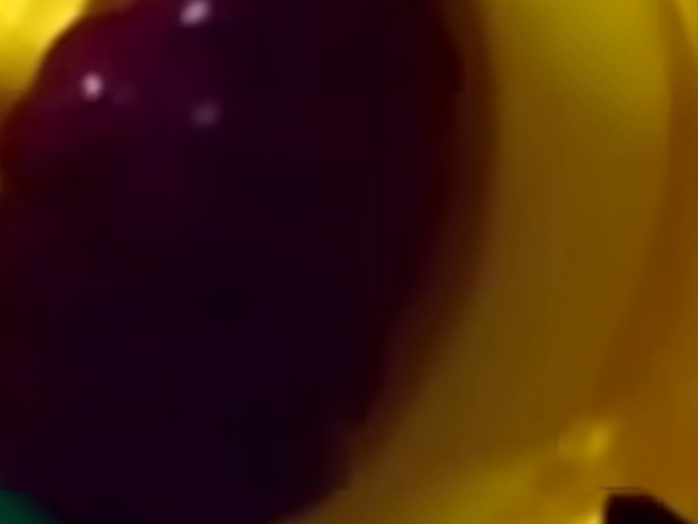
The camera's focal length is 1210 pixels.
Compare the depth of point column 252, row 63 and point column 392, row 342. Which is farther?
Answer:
point column 392, row 342
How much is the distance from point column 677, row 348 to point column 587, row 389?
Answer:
about 15 mm
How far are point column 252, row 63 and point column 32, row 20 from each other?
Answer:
about 46 mm
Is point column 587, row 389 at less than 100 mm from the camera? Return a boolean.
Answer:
false
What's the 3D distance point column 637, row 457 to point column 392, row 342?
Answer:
about 41 mm
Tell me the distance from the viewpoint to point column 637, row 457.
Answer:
about 177 mm
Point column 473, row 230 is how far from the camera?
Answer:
about 171 mm
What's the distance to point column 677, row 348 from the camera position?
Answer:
about 174 mm
